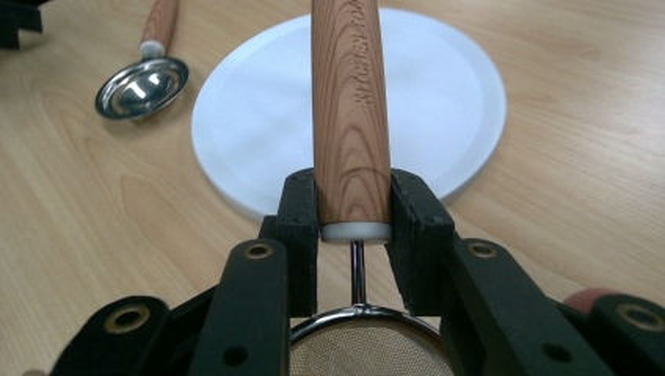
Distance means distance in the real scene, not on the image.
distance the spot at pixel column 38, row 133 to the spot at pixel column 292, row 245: 29.0cm
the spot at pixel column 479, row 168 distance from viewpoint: 18.5cm
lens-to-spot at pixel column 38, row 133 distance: 26.0cm
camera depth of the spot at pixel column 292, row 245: 7.7cm
